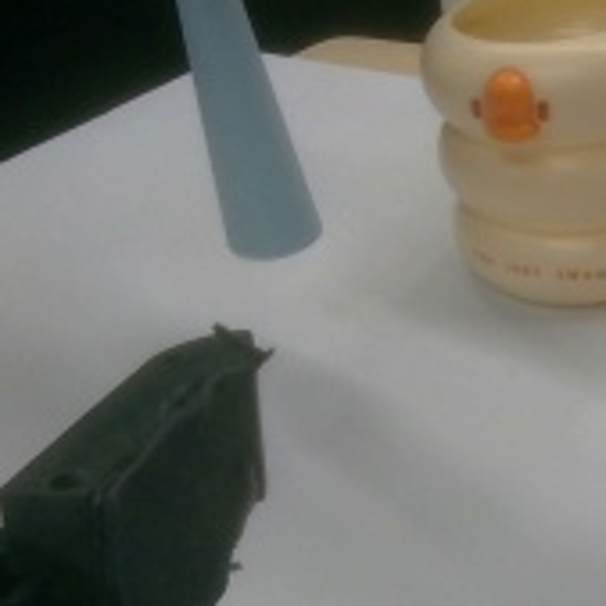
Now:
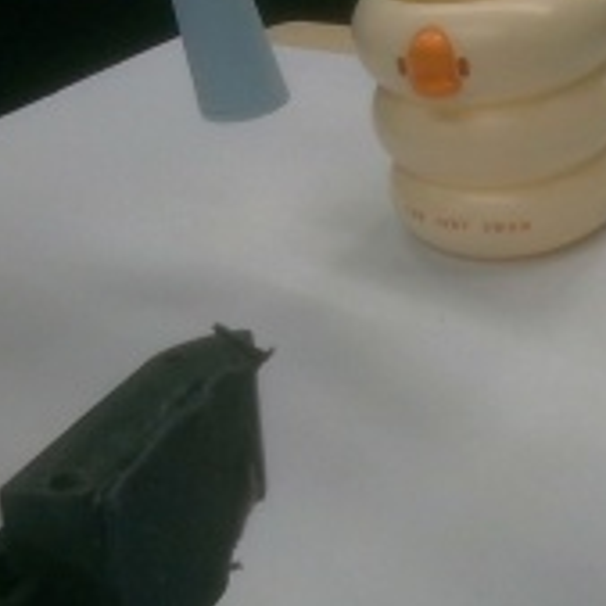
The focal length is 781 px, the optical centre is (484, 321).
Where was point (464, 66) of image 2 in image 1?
[543, 110]
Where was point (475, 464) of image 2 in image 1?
[555, 539]
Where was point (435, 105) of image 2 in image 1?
[510, 148]
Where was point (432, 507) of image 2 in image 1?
[510, 587]
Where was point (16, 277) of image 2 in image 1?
[72, 314]
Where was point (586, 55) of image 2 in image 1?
out of view
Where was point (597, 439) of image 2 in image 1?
out of view
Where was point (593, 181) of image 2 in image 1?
out of view
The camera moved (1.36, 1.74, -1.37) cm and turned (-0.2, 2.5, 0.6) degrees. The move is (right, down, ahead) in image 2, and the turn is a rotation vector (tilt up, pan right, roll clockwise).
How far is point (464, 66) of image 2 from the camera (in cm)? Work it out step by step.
Same point in image 1: (543, 110)
Lens distortion: small
With the camera's turn undone = (543, 110) rotated by (0.2, -2.5, -0.6) degrees = (507, 107)
Disparity in x = 507 − 464 = 43 px
Pixels from centre = 507 − 484 = 23 px
Depth = (focal length × move right − pixels from centre × move ahead) / disparity = (781 × 1.36 − 23 × (-1.37)) / 43 = (1062.16 − (-31.51)) / 43 = 1093.67 / 43 = 25.4 cm
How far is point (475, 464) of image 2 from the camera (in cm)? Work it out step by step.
Same point in image 1: (555, 539)
Lens distortion: small
With the camera's turn undone = (555, 539) rotated by (0.2, -2.5, -0.6) degrees = (523, 535)
Disparity in y = 535 − 464 = 71 px
Pixels from centre = 535 − 321 = 214 px
Depth = (focal length × move down − pixels from centre × move ahead) / disparity = (781 × 1.74 − 214 × (-1.37)) / 71 = (1358.94 − (-293.18)) / 71 = 1652.12 / 71 = 23.3 cm
